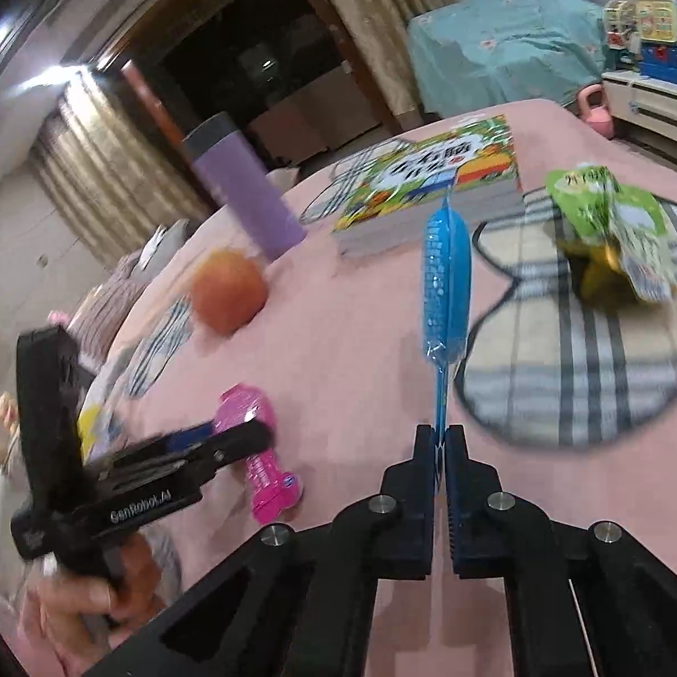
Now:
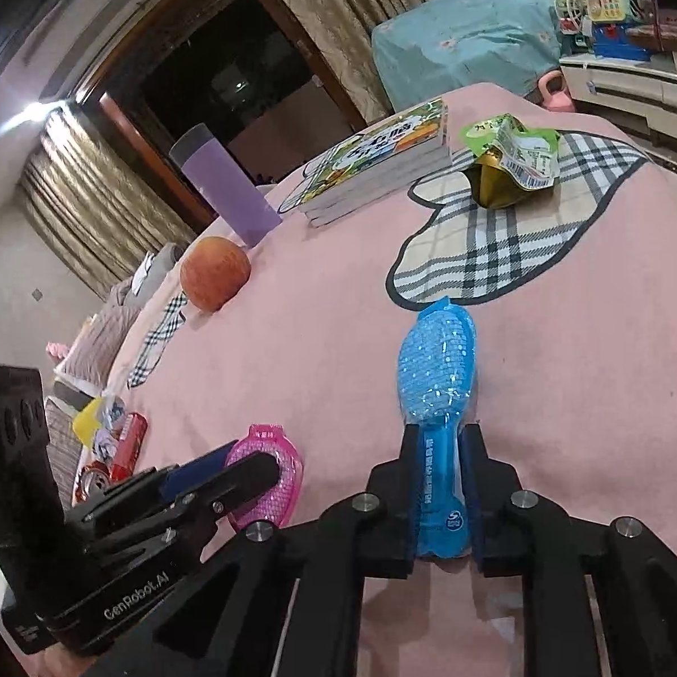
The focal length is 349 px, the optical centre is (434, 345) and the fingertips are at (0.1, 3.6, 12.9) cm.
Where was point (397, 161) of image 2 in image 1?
[459, 198]
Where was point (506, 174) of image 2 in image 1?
[624, 277]
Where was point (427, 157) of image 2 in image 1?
[497, 198]
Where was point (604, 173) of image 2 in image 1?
out of view
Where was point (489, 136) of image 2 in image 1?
[586, 198]
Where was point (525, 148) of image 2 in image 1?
[629, 225]
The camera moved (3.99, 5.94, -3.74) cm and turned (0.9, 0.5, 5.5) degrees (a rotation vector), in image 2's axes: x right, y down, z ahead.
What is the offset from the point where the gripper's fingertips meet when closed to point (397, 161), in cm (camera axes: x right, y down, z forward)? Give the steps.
In image 1: (459, 198)
Lens distortion: too large to triangulate
Estimated depth ≈ 27.9 cm
Right of the camera ≈ -3.3 cm
Down from the camera ≈ -16.4 cm
From the fingertips = (right, down, depth) - fingertips = (-3.3, -16.4, 27.9) - (0.1, 3.6, 12.9) = (-3.4, -20.0, 15.0) cm
Between the fingers? no
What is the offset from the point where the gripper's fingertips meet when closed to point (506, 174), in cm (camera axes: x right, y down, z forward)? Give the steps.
In image 1: (624, 277)
Lens distortion: too large to triangulate
Estimated depth ≈ 17.6 cm
Right of the camera ≈ 4.1 cm
Down from the camera ≈ -9.6 cm
From the fingertips = (right, down, depth) - fingertips = (4.1, -9.6, 17.6) - (0.1, 3.6, 12.9) = (4.0, -13.2, 4.7) cm
Between the fingers? no
